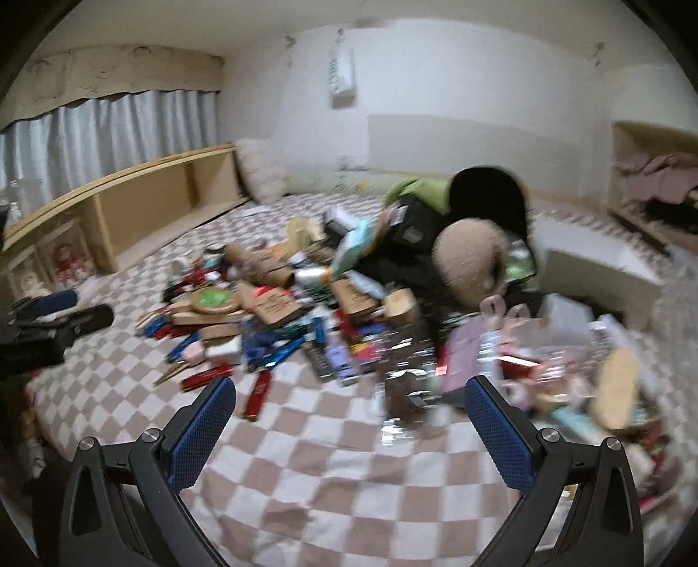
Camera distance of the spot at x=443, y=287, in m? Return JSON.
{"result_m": 0.426}

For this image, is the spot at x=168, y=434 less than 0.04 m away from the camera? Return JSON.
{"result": false}

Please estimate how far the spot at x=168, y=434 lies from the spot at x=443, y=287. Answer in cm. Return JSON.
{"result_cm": 42.3}

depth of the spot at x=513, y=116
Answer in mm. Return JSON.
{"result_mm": 901}

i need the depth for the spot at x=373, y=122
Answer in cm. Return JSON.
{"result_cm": 110.4}

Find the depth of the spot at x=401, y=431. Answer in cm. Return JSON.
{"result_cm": 26.4}

